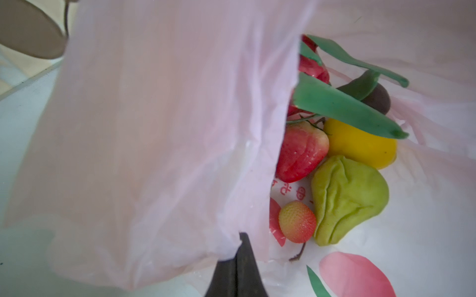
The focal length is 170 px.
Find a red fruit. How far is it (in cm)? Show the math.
Location: (305, 146)
Edge pixels: (297, 180), (310, 124)
Span in the image = sqrt((310 - 297)^2 + (180 - 124)^2) = 57 px
True span ≈ 6.5 cm
Depth = focal length * true span / span in the image = 170 * 6.5 / 57 = 19.4 cm
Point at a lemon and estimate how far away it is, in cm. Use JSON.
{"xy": [364, 147], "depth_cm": 18.5}
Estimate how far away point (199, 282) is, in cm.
16.6
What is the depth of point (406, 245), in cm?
19.4
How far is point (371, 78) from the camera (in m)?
0.146
